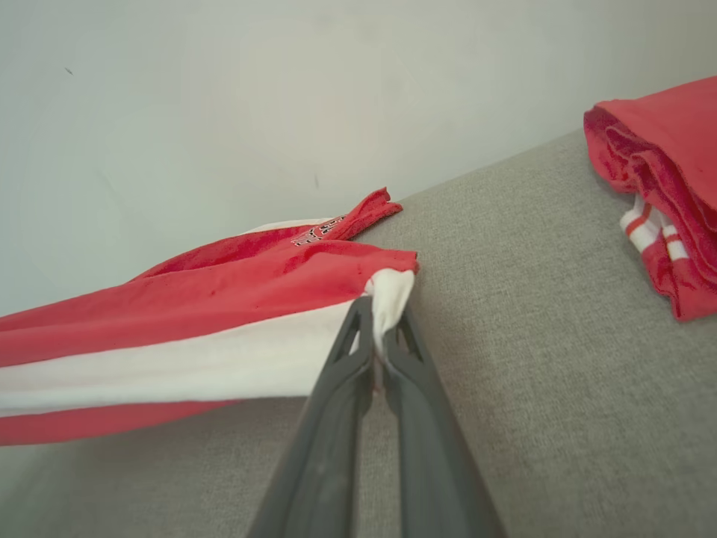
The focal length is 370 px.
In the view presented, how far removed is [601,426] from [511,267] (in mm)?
96

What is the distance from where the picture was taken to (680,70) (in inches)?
14.25

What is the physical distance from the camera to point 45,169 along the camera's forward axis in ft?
1.77

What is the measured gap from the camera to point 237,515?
0.537 ft

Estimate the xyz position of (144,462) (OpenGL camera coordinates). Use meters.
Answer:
(-0.132, -0.119, -0.225)

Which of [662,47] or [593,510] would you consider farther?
[662,47]

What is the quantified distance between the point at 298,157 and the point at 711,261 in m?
0.43

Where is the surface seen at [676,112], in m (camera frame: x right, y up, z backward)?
(0.160, 0.080, -0.173)

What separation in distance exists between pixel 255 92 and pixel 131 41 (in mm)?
140

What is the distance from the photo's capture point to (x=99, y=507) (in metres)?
0.21

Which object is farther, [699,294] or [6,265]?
[6,265]

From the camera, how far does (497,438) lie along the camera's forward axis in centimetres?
13.2

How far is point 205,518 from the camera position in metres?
0.17

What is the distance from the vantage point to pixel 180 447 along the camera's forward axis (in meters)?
0.22

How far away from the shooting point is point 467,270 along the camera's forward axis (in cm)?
21.2

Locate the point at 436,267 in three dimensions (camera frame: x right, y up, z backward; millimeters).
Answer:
(49, 1, -228)

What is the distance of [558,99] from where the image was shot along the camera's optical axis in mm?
397

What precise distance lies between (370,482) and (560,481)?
0.241 ft

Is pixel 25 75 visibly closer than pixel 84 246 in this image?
Yes

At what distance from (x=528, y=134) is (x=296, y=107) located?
0.889 feet

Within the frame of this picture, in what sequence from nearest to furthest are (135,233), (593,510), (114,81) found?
(593,510)
(114,81)
(135,233)

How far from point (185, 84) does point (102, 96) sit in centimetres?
11.0

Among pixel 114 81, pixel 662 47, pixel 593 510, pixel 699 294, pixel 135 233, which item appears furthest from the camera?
pixel 135 233
